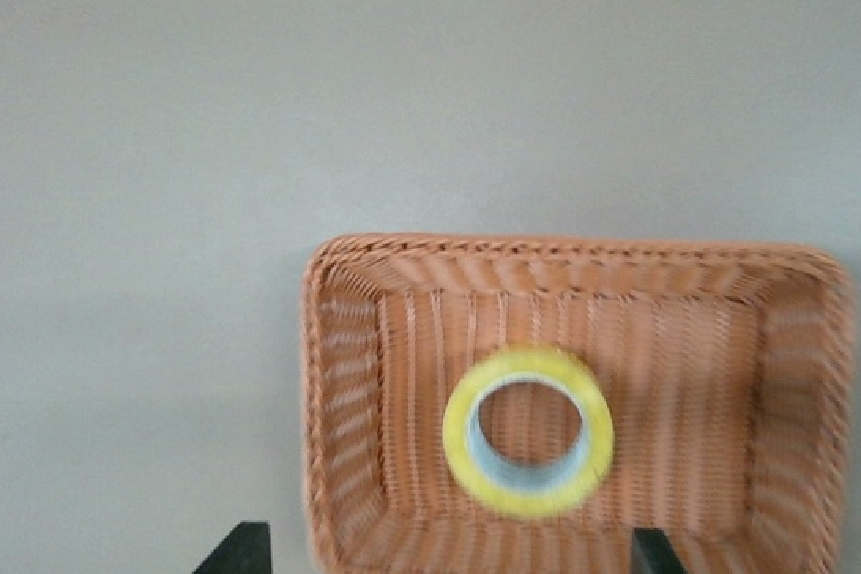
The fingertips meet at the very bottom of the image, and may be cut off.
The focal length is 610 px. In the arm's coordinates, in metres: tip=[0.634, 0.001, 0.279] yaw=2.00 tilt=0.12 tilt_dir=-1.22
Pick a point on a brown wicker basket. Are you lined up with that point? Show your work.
Brown wicker basket: pixel (715, 346)
Spot straight below the gripper: (524, 384)
Offset right in the picture ≈ 0.136 m
Offset up in the picture ≈ 0.027 m
Picture right, in the arm's axes = (cos(yaw), sin(yaw)) = (cos(2.00), sin(2.00)) = (-0.416, 0.909)
Picture up, in the arm's axes = (-sin(yaw), cos(yaw)) = (-0.909, -0.416)
Move = offset right * picture right + offset up * picture up = 0.136 * (-0.416, 0.909) + 0.027 * (-0.909, -0.416) = (-0.081, 0.112) m
Goal = tip + move = (0.634, 0.001) + (-0.081, 0.112) = (0.553, 0.113) m
Distance to move = sqrt((-0.081)^2 + 0.112^2) = 0.138 m
Lined up (within 0.02 m)? 0.138 >= 0.02, so no
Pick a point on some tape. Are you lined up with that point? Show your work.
Tape: pixel (514, 489)
Spot straight below the gripper: (524, 384)
Offset right in the picture ≈ -0.004 m
Offset up in the picture ≈ -0.065 m
Picture right, in the arm's axes = (cos(yaw), sin(yaw)) = (cos(2.00), sin(2.00)) = (-0.416, 0.909)
Picture up, in the arm's axes = (-sin(yaw), cos(yaw)) = (-0.909, -0.416)
Move = offset right * picture right + offset up * picture up = -0.004 * (-0.416, 0.909) + (-0.065) * (-0.909, -0.416) = (0.061, 0.023) m
Goal = tip + move = (0.634, 0.001) + (0.061, 0.023) = (0.695, 0.024) m
Distance to move = sqrt(0.061^2 + 0.023^2) = 0.065 m
Lined up (within 0.02 m)? 0.065 >= 0.02, so no
